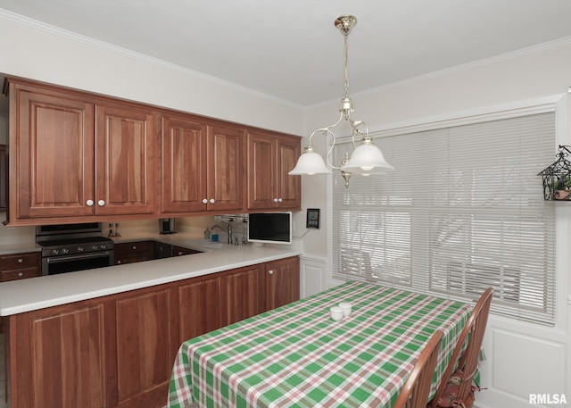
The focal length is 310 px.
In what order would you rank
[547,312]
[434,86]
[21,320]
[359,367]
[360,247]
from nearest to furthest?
[359,367] < [21,320] < [547,312] < [434,86] < [360,247]

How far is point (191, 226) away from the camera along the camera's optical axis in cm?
517

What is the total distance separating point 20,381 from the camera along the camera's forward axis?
1.70m

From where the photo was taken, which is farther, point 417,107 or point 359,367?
point 417,107

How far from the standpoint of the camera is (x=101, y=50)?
2.05 m

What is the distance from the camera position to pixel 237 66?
242 centimetres

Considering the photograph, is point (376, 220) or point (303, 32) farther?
point (376, 220)

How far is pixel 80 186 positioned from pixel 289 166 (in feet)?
6.68

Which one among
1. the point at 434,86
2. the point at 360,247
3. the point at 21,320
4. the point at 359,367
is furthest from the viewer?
the point at 360,247

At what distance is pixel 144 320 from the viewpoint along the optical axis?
2.18m

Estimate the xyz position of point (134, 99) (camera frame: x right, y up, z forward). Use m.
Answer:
(-1.09, 0.75, 2.21)

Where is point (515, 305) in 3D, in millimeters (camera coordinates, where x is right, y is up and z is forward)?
(1649, -730, 2197)

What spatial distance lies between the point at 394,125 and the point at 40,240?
14.2 ft

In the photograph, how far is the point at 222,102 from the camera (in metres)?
2.76

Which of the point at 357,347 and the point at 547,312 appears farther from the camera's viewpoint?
the point at 547,312

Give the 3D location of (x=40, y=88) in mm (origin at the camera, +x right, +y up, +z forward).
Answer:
(-1502, 706, 1878)

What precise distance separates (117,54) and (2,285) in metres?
1.75

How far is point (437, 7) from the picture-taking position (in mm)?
1637

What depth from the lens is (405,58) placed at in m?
2.26

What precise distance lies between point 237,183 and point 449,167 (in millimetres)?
1865

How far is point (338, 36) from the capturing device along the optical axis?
1.94 metres

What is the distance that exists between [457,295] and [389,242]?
0.68 metres

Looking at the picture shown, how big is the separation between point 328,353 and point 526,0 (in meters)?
2.03
